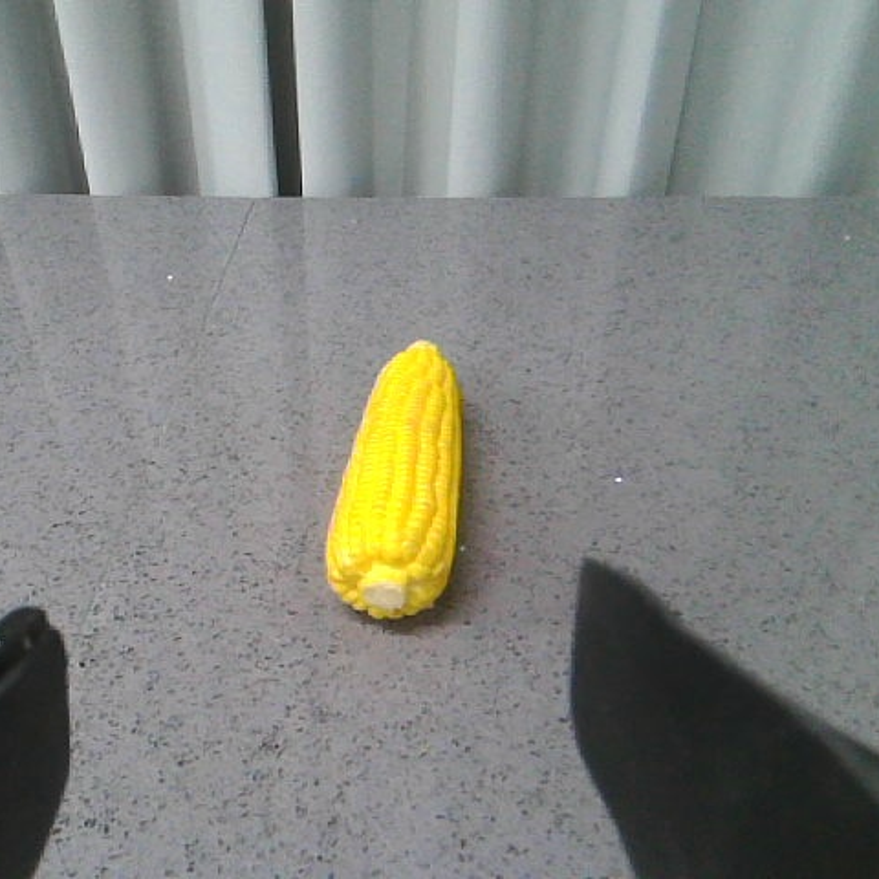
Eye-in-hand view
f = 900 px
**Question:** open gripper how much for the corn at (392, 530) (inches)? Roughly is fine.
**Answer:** about 2 in

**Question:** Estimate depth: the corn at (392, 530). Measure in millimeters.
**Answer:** about 341 mm

